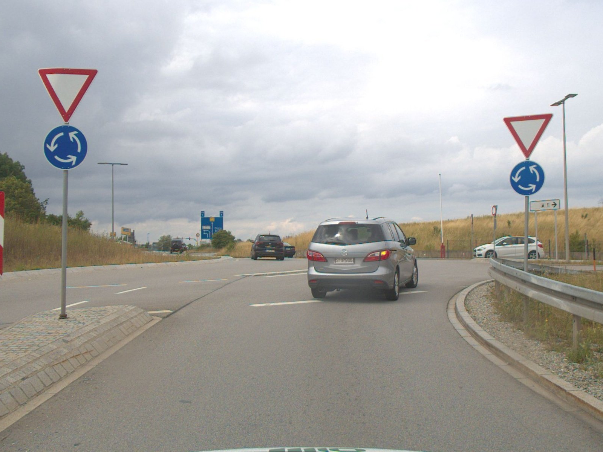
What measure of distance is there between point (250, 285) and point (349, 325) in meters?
6.44

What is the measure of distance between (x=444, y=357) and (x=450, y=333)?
1.50 metres

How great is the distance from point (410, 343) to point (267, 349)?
1.83 m

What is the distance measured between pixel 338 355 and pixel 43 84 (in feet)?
17.4

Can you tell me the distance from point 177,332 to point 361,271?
4.14m

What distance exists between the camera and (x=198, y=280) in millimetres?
17157

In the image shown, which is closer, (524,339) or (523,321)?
(524,339)

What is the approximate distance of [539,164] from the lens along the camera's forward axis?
10.7 meters

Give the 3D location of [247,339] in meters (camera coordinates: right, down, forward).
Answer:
(-0.71, 1.41, 7.89)

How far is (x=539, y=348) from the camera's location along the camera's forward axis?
23.6 ft

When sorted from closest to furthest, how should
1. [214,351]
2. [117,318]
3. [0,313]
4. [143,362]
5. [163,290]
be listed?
[143,362] → [214,351] → [117,318] → [0,313] → [163,290]

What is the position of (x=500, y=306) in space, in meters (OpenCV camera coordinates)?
(3.10, 1.19, 9.56)

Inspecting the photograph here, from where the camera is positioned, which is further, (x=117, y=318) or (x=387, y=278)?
(x=387, y=278)

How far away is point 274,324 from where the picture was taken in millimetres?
9102

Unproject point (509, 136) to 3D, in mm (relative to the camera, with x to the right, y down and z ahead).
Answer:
(3802, -1567, 11229)

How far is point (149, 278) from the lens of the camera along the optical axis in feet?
60.1

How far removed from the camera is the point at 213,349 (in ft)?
24.1

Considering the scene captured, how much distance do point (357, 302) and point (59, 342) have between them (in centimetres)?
631

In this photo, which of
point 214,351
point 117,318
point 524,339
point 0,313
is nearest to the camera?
point 214,351

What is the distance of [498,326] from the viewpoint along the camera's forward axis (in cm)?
864

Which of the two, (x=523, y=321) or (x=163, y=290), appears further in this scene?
(x=163, y=290)

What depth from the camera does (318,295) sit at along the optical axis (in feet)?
39.2

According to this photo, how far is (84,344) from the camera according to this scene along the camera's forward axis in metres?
7.02
